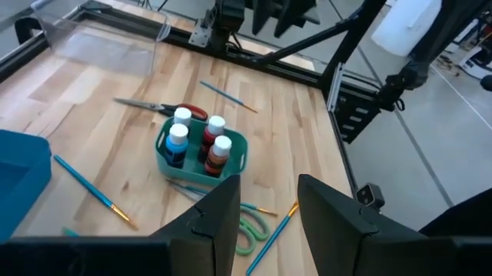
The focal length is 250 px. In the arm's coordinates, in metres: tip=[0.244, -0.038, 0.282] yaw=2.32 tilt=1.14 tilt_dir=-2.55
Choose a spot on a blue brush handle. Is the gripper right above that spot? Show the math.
Blue brush handle: at (75, 175)
Going straight down, the gripper lands: below the picture
Error right in the picture ≈ -0.196 m
Error up in the picture ≈ 0.165 m
Picture right, in the arm's axes = (cos(yaw), sin(yaw)) = (cos(2.32), sin(2.32)) = (-0.681, 0.732)
Picture up, in the arm's axes = (-sin(yaw), cos(yaw)) = (-0.732, -0.681)
Move = error right · picture right + error up · picture up = -0.196 · (-0.681, 0.732) + 0.165 · (-0.732, -0.681) = (0.013, -0.256) m
Target = tip + move = (0.244, -0.038) + (0.013, -0.256) = (0.257, -0.294) m
Length of the move = √(0.013² + (-0.256)²) = 0.256 m
Lined up (within 0.02 m)? 0.256 ≥ 0.02, so no
